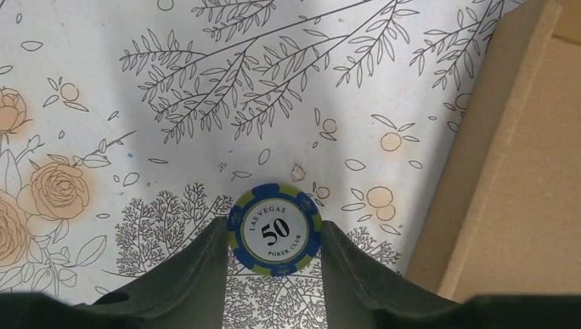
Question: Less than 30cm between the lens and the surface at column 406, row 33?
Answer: Yep.

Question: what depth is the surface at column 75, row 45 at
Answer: Around 15.0cm.

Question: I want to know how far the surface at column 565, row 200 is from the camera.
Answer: Around 15.6cm.

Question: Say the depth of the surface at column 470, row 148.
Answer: Around 13.8cm.

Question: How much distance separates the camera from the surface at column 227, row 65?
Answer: Around 15.1cm.

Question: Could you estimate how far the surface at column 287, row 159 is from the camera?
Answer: Around 15.6cm.

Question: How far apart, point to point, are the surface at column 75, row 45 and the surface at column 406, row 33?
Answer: Around 13.5cm.

